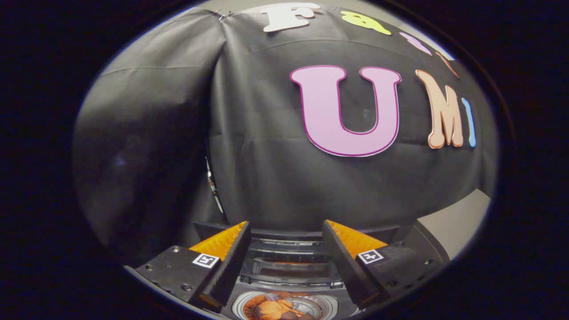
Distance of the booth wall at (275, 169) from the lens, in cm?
It's about 41.4 cm away.
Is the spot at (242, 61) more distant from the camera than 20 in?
No.
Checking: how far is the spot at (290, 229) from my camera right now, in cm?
That's 45.4 cm.
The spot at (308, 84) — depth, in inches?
13.2 in.
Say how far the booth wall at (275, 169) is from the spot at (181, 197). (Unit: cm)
approx 27.7 cm
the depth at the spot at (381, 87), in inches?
About 11.3 in.
